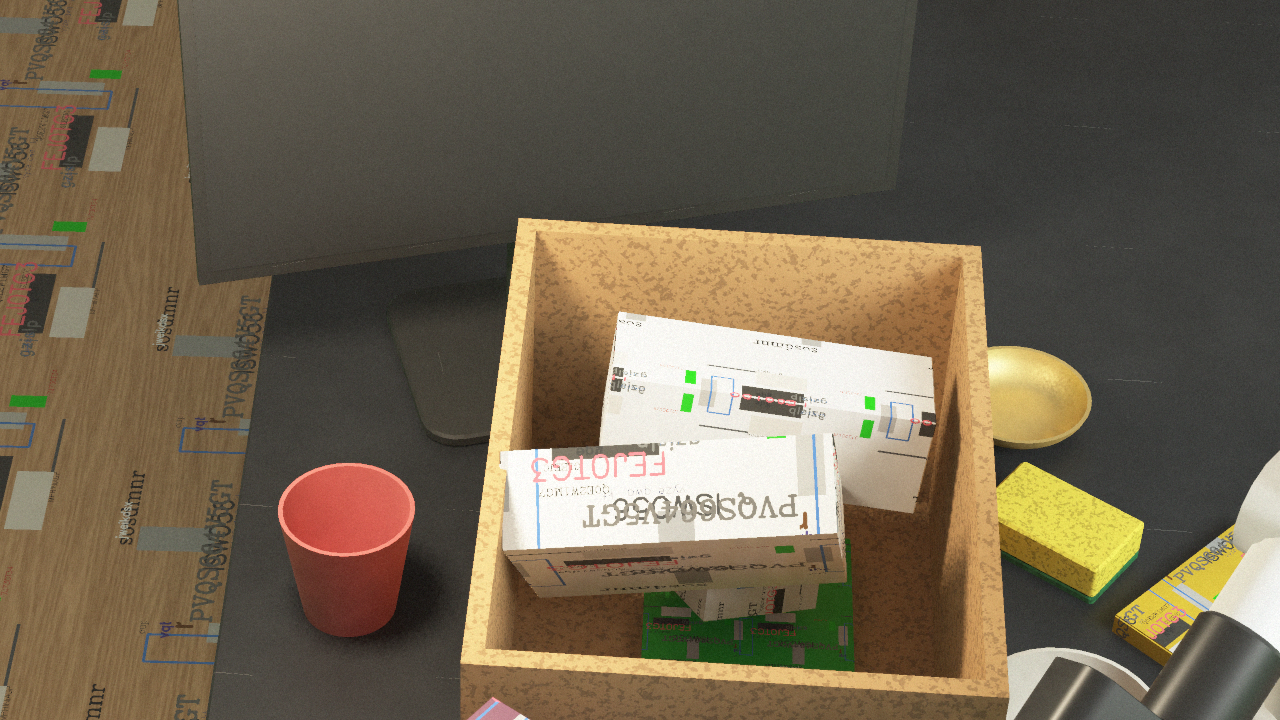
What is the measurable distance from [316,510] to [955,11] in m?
0.85

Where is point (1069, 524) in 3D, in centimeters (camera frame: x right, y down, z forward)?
(28.9, 11.1, 199.5)

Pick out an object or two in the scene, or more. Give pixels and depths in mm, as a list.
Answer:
- box [775, 398]: 1830 mm
- cup [347, 525]: 1957 mm

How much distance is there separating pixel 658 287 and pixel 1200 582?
1.362ft

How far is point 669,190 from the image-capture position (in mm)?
2086

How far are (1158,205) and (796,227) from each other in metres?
0.29

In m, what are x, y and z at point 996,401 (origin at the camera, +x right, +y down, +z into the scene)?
(0.257, 0.030, 2.133)

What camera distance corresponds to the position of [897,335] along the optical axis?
6.413 ft

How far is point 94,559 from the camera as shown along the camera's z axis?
2947 mm

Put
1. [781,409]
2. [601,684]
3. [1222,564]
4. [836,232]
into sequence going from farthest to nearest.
[836,232], [1222,564], [781,409], [601,684]

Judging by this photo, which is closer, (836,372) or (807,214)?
(836,372)

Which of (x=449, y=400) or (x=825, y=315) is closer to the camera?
(x=825, y=315)

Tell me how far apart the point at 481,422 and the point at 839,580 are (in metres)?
0.34

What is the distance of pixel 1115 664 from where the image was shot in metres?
1.87

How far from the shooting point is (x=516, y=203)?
2056mm

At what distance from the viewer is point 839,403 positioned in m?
1.84

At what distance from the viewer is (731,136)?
2070 mm

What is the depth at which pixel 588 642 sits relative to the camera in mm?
1935
